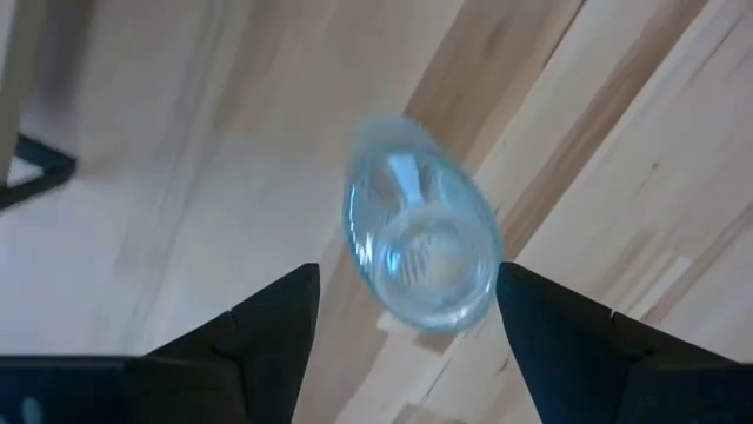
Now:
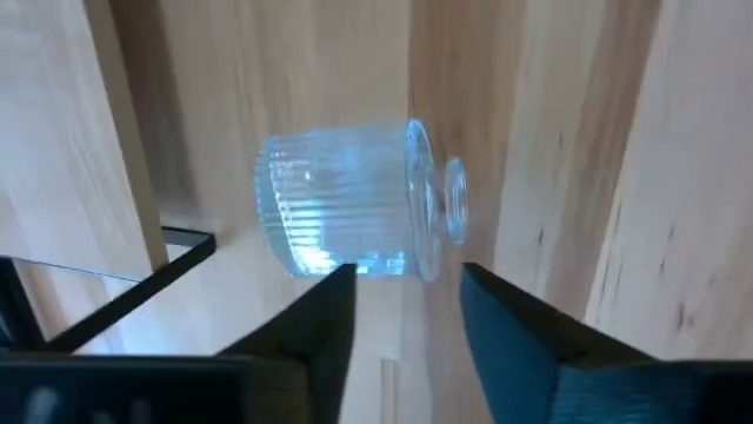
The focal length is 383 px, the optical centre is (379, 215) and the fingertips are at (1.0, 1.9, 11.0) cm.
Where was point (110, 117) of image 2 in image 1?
out of view
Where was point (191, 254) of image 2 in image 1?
[40, 181]
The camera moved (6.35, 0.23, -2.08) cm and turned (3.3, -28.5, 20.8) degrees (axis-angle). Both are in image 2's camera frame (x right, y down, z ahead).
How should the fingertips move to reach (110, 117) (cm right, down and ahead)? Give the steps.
Match in image 1: out of view, so can't triangulate
Depth by eye ≈ 16.1 cm
Right of the camera ≈ -11.5 cm
Down from the camera ≈ -4.2 cm
From the fingertips = (right, down, depth) − fingertips = (-11.5, -4.2, 16.1) − (1.0, 1.9, 11.0) = (-12.5, -6.1, 5.1) cm
Would the fingertips close on that exact spot? no
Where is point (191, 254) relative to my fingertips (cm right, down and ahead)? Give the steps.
Match in image 1: (40, 181)
Lens distortion: small
Corrected for the turn = (40, 181) rotated by (-3.3, 28.5, -20.8) degrees = (298, 273)
Shift in x = 298 − 191 = 107 px
Pixels from centre = 298 − 379 = -81 px
Depth = (focal length × move right − pixels from centre × move ahead) / shift = (383 × 6.35 − (-81) × (-2.08)) / 107 = (2432.05 − 168.48) / 107 = 2263.57 / 107 = 21.2 cm
Right of the camera = (x − centre x) × depth / focal length = (191 − 379) × 21.2 / 383 = -10.4 cm
Down from the camera = (y − centre y) × depth / focal length = (254 − 215) × 21.2 / 383 = 2.2 cm
From the fingertips = (right, down, depth) − fingertips = (-10.4, 2.2, 21.2) − (1.0, 1.9, 11.0) = (-11.4, 0.3, 10.2) cm
Would the fingertips close on that exact spot? no
